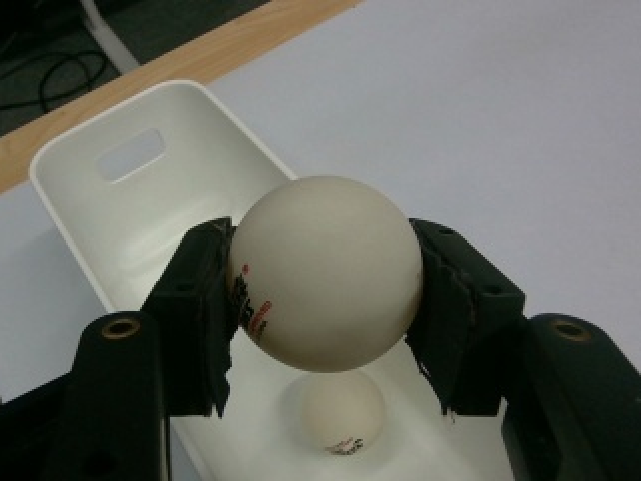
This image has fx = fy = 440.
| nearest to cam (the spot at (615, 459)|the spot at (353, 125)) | the spot at (615, 459) |
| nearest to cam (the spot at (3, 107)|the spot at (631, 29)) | the spot at (631, 29) |
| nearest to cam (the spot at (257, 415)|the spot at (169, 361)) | the spot at (169, 361) |
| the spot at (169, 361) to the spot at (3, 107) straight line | 1.69 m |
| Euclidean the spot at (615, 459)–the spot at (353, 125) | 0.31 m |
